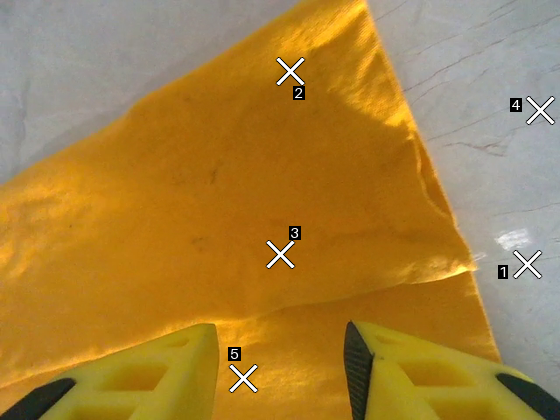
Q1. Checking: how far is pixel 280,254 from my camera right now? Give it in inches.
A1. 6.4

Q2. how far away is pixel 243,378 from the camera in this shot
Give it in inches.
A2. 7.5

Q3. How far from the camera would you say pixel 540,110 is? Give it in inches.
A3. 4.8

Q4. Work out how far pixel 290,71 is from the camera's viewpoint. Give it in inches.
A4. 5.3

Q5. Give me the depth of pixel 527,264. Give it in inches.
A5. 5.4

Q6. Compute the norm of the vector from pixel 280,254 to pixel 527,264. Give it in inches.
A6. 4.0

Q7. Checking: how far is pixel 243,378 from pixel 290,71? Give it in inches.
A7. 6.3

